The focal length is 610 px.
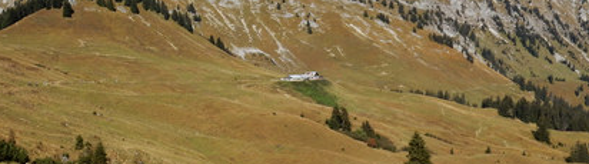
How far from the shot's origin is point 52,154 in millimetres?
47733

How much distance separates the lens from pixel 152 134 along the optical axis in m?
70.8

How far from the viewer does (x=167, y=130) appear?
76.0 m

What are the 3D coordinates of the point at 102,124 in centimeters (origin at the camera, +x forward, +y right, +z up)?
(6932, -1913, -436)

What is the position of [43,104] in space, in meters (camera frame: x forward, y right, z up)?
(74.60, -26.57, -2.39)

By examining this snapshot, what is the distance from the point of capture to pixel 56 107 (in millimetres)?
74865

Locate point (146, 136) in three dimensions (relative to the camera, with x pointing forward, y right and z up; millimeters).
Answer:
(69206, -14788, -5635)

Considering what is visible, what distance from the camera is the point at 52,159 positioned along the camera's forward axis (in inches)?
1787

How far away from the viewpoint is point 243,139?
269 feet

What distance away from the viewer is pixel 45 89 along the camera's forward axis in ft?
287

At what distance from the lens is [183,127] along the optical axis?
3229 inches

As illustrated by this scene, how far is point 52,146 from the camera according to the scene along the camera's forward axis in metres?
50.4
